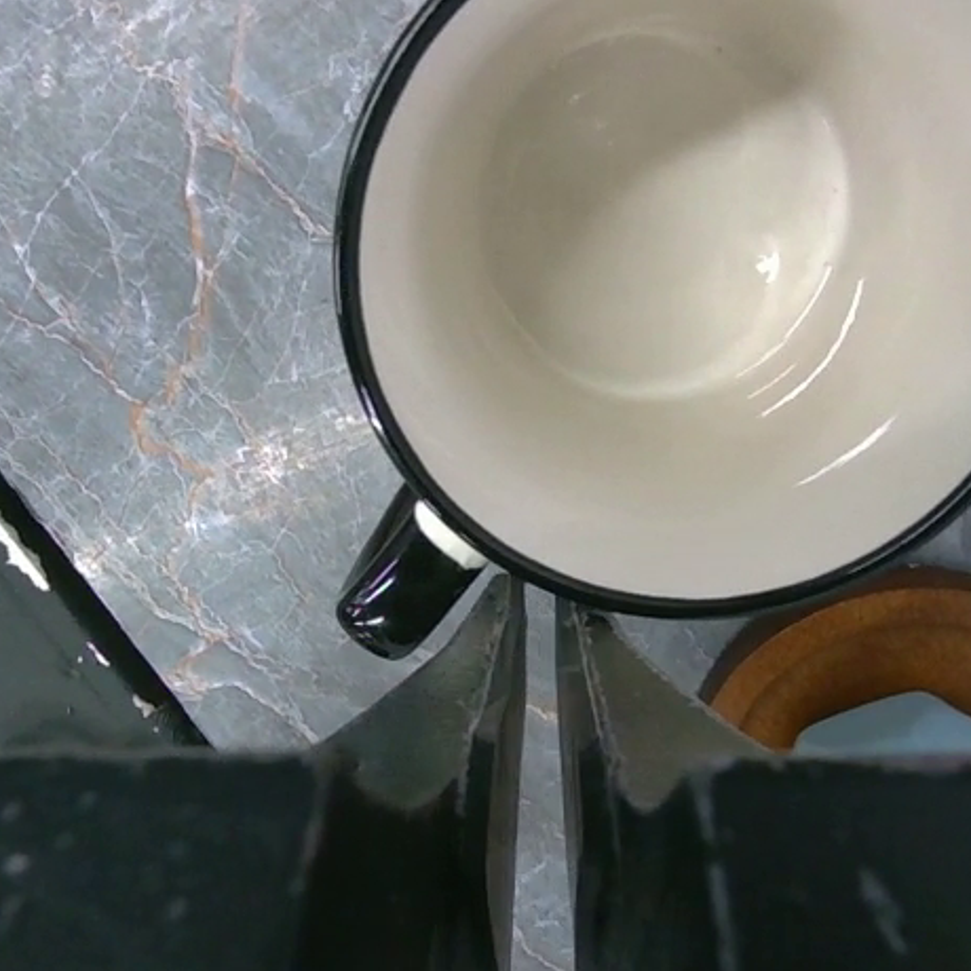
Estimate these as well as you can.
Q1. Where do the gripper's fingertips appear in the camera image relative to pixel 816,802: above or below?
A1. Above

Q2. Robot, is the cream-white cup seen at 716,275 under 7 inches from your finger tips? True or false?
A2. True

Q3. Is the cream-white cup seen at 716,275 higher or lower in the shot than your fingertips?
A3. Higher

